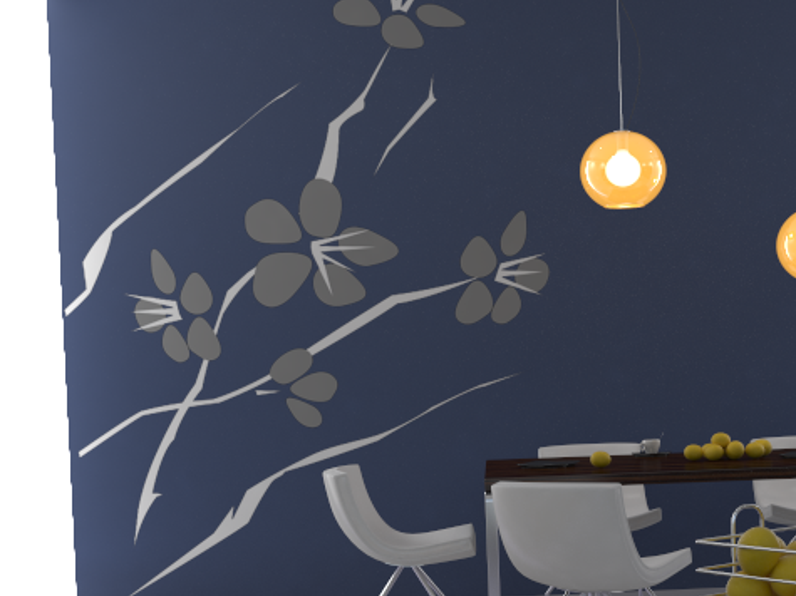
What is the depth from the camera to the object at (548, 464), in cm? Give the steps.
Opposite edges: (517, 465), (578, 462)
Physical span across the line of sight ≈ 25.5 cm
Span in the image = √((578 - 517)² + (465 - 462)²) = 61 px
Focal length ≈ 1490 px
Depth = focal length · physical span / span in the image = 1490 · 25.5 / 61 = 622.9 cm
